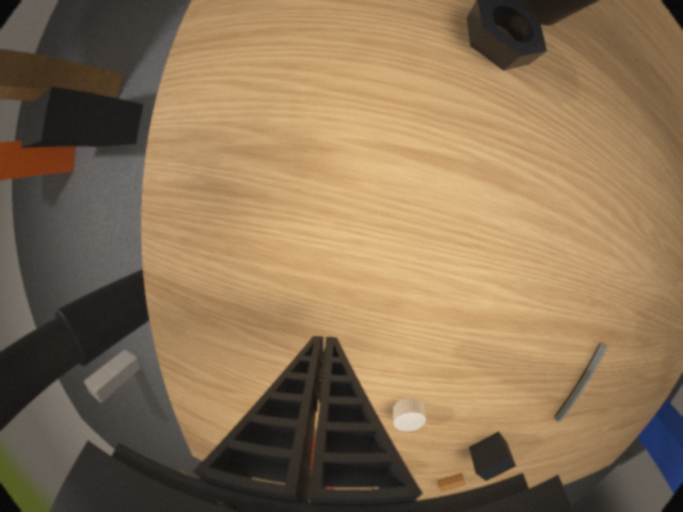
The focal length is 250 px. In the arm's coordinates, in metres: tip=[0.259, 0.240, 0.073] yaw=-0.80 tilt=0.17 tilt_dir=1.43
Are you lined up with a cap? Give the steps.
Cap: pixel (409, 414)
Going straight down, the gripper lands at: (337, 304)
Gap right in the picture ≈ 0.048 m
Gap up in the picture ≈ -0.072 m
Picture right, in the arm's axes = (cos(yaw), sin(yaw)) = (cos(-0.80), sin(-0.80)) = (0.697, -0.717)
Picture up, in the arm's axes = (-sin(yaw), cos(yaw)) = (0.717, 0.697)
Move = gap right × picture right + gap up × picture up = 0.048 × (0.697, -0.717) + (-0.072) × (0.717, 0.697) = (-0.018, -0.085) m
Goal = tip + move = (0.259, 0.240) + (-0.018, -0.085) = (0.241, 0.155) m
Length of the move = √((-0.018)² + (-0.085)²) = 0.087 m
Lined up (within 0.02 m)? 0.087 ≥ 0.02, so no
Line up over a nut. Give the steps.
Nut: pixel (497, 42)
Going straight down, the gripper lands at: (337, 304)
Gap right in the picture ≈ 0.076 m
Gap up in the picture ≈ 0.142 m
Picture right, in the arm's axes = (cos(yaw), sin(yaw)) = (cos(-0.80), sin(-0.80)) = (0.697, -0.717)
Picture up, in the arm's axes = (-sin(yaw), cos(yaw)) = (0.717, 0.697)
Move = gap right × picture right + gap up × picture up = 0.076 × (0.697, -0.717) + 0.142 × (0.717, 0.697) = (0.155, 0.044) m
Goal = tip + move = (0.259, 0.240) + (0.155, 0.044) = (0.414, 0.284) m
Length of the move = √(0.155² + 0.044²) = 0.161 m
Lined up before the move (within 0.02 m)? 0.161 ≥ 0.02, so no
